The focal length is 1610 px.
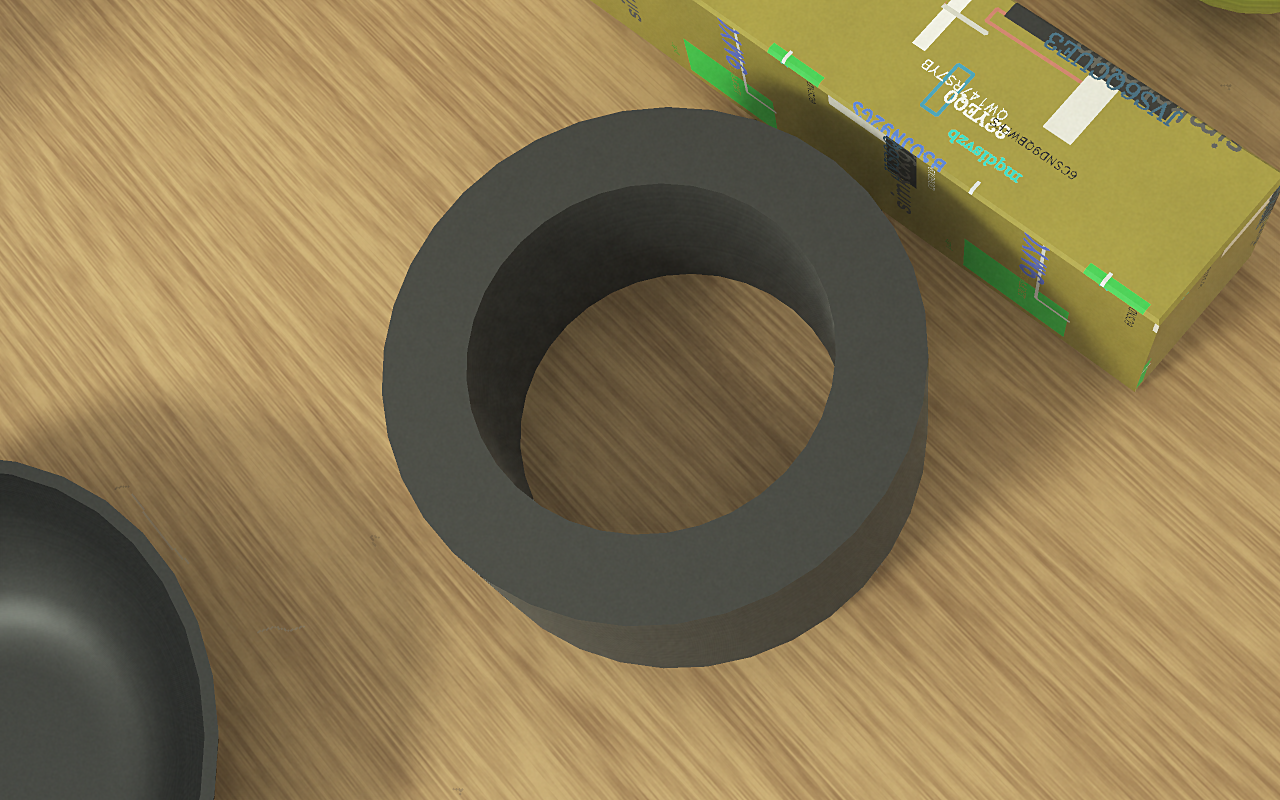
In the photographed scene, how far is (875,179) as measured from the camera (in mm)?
368

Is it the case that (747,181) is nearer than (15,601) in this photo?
Yes

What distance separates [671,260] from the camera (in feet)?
1.24

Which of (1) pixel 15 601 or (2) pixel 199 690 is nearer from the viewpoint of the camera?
(2) pixel 199 690

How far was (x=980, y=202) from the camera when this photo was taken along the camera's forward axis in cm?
33.5

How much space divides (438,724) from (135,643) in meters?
0.07

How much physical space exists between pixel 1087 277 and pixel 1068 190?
0.02 m

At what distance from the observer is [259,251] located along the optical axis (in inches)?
15.97

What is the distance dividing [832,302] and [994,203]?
0.04 m

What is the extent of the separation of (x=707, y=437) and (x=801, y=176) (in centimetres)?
6.8

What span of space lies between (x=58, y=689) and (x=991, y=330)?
0.23 m

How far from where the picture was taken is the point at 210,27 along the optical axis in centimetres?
43.1

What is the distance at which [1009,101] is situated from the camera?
1.115 feet

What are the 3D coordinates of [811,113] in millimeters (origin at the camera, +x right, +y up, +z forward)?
(39, 65, 364)

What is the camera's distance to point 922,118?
1.121 feet

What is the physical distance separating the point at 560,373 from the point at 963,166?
106mm

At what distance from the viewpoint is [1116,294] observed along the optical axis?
32.3 cm

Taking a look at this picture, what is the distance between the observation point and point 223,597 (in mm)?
377

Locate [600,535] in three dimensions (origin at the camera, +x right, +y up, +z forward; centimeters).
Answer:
(-0.8, -2.7, 31.7)

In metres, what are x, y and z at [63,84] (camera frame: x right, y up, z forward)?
(-0.155, 0.085, 0.432)
